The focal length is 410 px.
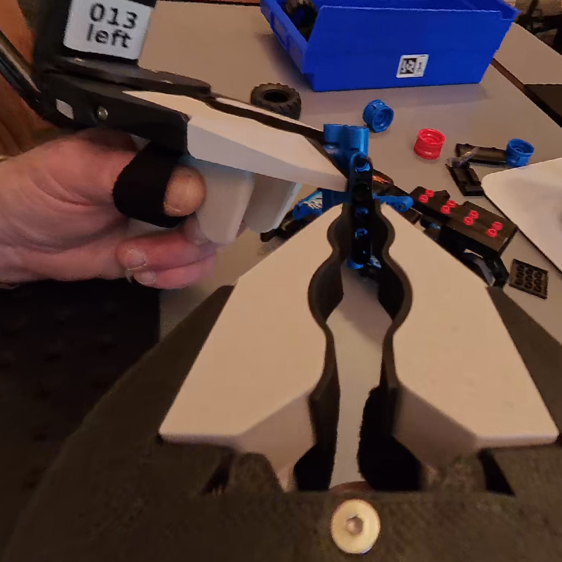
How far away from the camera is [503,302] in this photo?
8.2 centimetres

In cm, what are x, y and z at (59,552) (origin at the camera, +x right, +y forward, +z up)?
(-2.6, 6.0, -3.3)

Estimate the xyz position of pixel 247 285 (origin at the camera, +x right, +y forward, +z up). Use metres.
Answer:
(-0.006, 0.098, 0.000)

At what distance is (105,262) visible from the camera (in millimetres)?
249

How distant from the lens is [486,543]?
4.7 cm

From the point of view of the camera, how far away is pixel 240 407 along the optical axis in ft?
0.24

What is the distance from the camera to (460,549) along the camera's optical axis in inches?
1.86

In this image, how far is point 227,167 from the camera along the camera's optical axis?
17.4 cm

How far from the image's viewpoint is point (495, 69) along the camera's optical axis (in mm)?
565

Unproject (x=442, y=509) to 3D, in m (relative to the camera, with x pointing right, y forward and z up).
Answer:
(0.021, 0.051, -0.028)

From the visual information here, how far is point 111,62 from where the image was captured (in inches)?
9.12

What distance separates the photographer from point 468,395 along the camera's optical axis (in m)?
0.07
